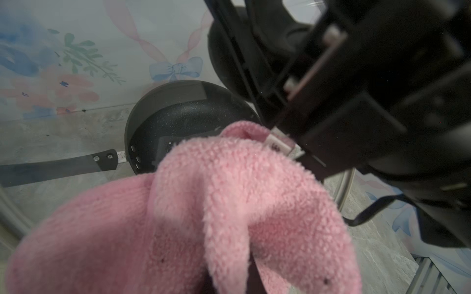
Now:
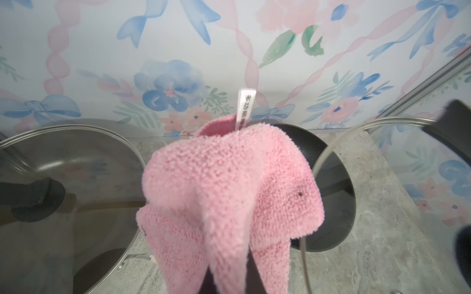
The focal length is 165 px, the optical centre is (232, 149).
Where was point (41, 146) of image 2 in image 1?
out of view
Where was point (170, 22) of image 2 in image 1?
out of view
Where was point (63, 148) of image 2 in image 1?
out of view
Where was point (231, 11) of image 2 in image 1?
out of view
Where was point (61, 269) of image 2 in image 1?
out of view
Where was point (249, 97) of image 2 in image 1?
moved
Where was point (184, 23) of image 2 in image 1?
out of view
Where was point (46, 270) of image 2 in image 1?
out of view
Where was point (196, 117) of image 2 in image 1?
[64, 83]
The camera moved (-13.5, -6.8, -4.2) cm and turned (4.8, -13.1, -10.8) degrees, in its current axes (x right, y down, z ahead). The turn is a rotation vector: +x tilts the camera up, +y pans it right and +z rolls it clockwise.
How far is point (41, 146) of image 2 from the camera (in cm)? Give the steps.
In image 1: out of view, so can't triangulate
Depth ≈ 33.2 cm
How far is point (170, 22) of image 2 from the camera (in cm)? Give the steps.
In image 1: out of view, so can't triangulate
Depth ≈ 27.6 cm
